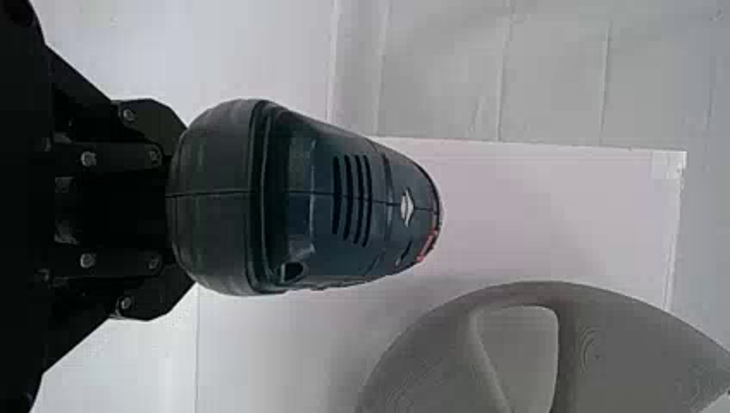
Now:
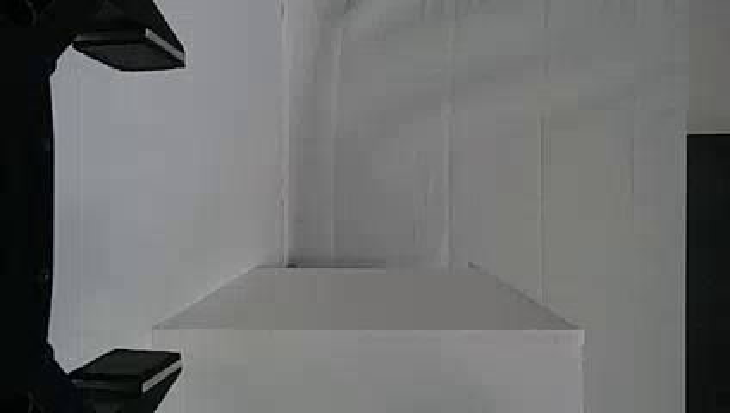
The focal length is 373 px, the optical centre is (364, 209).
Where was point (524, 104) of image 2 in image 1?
[591, 22]
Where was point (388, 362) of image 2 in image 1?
[452, 175]
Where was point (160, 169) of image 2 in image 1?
out of view
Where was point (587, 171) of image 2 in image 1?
[657, 99]
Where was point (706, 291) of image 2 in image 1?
out of view
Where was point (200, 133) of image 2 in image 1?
out of view
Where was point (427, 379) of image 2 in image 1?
[496, 197]
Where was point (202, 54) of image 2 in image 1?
out of view
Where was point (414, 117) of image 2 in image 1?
[468, 33]
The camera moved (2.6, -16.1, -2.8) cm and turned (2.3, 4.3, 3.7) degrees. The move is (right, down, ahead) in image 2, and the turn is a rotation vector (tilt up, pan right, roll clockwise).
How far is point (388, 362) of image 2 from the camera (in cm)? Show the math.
Same point in image 1: (452, 175)
Lens distortion: small
Without the rotation = (452, 175) rotated by (-2.3, -4.3, -3.7) degrees = (421, 186)
Shift in y = 186 - 362 = -176 px
Pixels from centre = 186 - 209 = -23 px
Depth = (focal length · move down - pixels from centre · move ahead) / shift = (373 · (-16.1) - (-23) · (-2.8)) / (-176) = (-6005.3 - 64.4) / (-176) = -6069.7 / (-176) = 34.5 cm
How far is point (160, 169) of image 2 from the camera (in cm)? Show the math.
Same point in image 1: out of view, so can't triangulate
Depth by eye ≈ 37.3 cm
